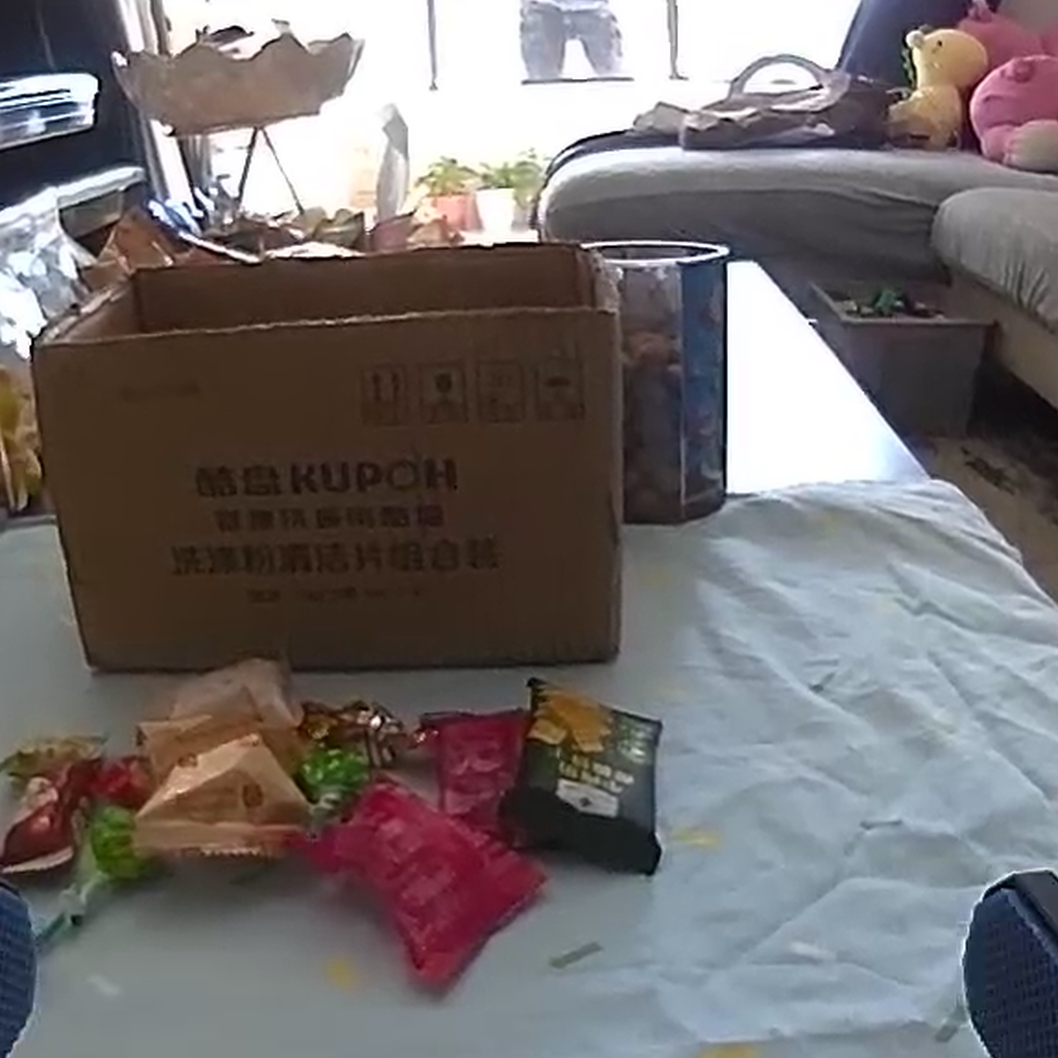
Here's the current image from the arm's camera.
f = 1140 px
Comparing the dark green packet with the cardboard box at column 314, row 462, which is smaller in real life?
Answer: the dark green packet
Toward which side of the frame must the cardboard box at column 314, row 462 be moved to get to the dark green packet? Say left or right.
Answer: right
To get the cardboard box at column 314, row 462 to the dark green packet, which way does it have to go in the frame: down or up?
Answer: down
